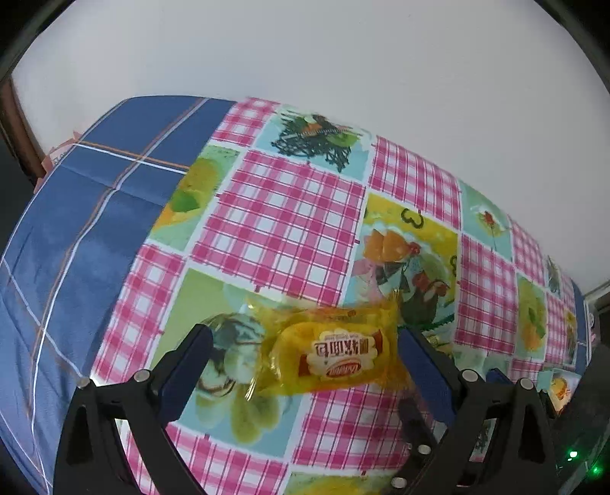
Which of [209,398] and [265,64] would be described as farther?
[265,64]

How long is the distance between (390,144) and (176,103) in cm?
31.9

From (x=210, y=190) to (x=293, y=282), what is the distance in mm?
113

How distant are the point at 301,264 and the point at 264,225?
4.5 cm

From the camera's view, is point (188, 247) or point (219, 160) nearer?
point (188, 247)

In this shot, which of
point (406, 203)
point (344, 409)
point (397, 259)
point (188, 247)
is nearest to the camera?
point (344, 409)

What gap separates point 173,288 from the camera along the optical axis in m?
0.161

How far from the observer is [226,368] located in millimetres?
147

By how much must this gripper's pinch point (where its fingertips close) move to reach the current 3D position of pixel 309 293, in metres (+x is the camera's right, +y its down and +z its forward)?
(0.005, -0.011, 0.047)

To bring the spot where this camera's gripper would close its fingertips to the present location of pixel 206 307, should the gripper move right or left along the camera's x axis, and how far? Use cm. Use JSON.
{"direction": "left", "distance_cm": 7.2}

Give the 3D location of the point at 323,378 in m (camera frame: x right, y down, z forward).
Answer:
(0.011, 0.066, 0.120)

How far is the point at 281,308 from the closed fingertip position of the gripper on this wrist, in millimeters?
43

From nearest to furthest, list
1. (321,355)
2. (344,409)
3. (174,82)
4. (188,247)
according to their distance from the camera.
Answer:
(321,355) < (344,409) < (188,247) < (174,82)

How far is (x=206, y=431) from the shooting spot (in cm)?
12.3

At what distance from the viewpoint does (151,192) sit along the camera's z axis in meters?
0.192

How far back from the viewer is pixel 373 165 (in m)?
0.227

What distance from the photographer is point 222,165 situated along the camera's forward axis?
20.5 centimetres

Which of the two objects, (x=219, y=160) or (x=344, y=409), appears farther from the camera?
(x=219, y=160)

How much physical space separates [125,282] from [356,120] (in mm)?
297

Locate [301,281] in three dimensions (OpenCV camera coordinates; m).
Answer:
(-0.002, 0.015, 0.179)

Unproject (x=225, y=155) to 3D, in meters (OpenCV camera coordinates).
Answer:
(-0.079, -0.107, 0.209)

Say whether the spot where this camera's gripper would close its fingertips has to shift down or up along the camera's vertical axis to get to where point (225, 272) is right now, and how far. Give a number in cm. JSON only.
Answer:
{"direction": "up", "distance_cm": 2.6}

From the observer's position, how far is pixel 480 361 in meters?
0.177

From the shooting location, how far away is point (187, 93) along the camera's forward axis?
26.5cm

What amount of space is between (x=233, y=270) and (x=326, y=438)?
0.147 metres

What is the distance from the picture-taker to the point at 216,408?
13.3 cm

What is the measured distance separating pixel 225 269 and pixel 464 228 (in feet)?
0.847
